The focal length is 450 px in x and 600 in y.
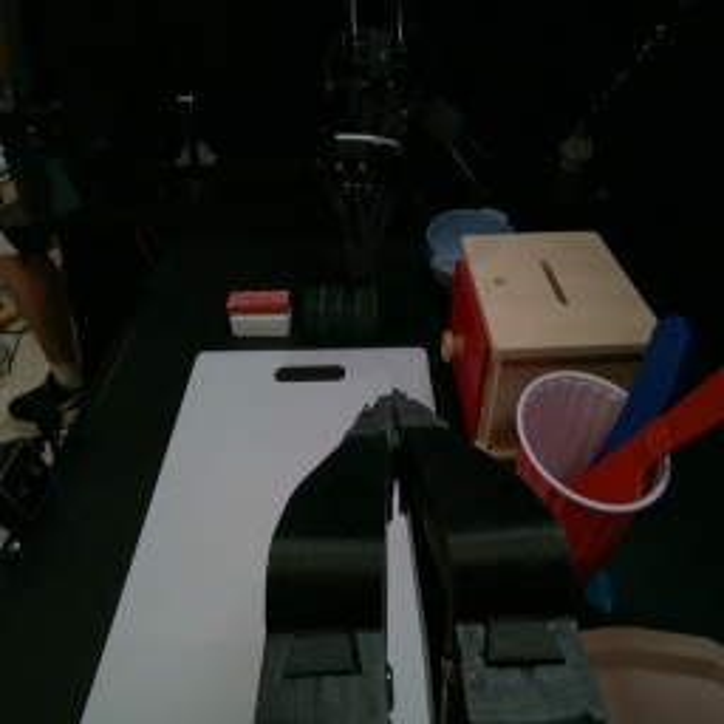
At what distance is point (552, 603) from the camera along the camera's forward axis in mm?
71

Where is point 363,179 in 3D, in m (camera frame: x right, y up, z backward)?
(-0.001, 0.140, -0.462)

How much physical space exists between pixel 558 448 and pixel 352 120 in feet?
1.01

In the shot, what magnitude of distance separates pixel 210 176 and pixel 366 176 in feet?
1.56

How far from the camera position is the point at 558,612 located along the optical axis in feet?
0.23

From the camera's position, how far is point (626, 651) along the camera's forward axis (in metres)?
0.29

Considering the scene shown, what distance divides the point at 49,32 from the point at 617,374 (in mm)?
955

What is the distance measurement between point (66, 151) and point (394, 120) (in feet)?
1.56

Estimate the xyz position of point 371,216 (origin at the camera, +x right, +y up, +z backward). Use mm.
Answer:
(8, 116, -479)

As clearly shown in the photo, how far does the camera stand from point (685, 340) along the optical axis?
27.7 centimetres

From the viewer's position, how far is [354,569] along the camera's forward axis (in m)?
0.07

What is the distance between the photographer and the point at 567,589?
0.232 feet

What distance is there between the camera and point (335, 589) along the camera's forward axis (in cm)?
7.1

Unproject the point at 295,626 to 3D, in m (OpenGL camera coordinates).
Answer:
(-0.011, -0.032, -0.072)

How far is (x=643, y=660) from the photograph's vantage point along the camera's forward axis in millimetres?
292

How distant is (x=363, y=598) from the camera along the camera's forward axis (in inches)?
2.80

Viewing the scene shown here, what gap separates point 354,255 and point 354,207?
4.2 centimetres
